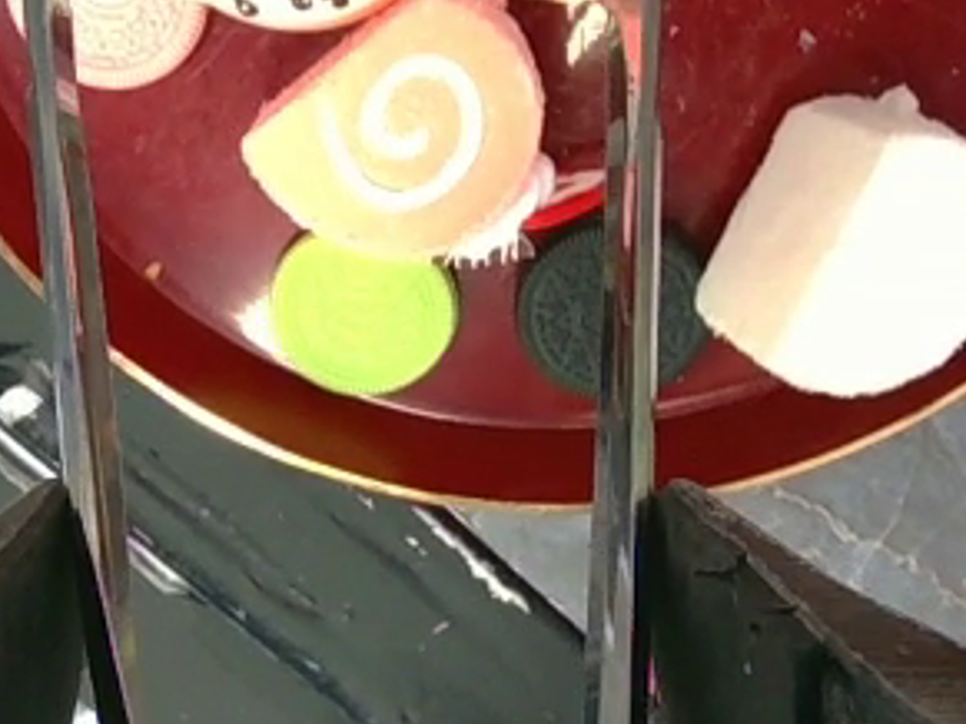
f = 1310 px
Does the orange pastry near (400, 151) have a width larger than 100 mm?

No

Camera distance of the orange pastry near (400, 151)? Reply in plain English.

Close to 264 mm.

